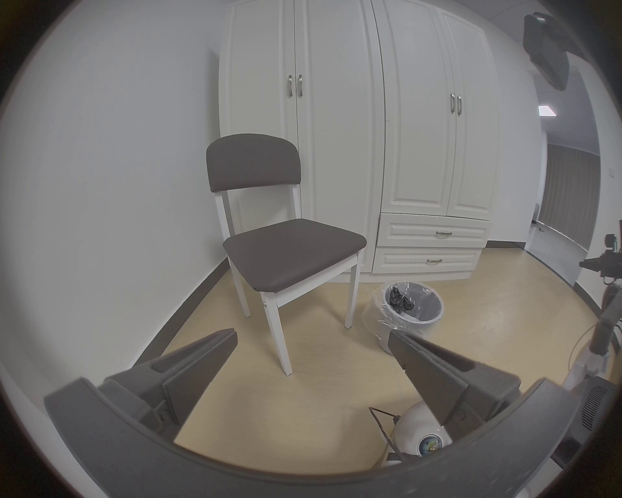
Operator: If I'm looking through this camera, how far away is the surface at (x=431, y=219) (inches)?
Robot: 30.4 in
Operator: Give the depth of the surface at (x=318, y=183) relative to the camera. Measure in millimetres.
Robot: 767 mm
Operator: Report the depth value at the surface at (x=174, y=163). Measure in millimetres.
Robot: 632 mm
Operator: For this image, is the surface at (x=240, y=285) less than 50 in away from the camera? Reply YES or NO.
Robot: YES
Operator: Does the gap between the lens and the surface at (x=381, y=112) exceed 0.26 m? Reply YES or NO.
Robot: YES
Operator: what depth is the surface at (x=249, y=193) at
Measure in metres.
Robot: 0.807 m
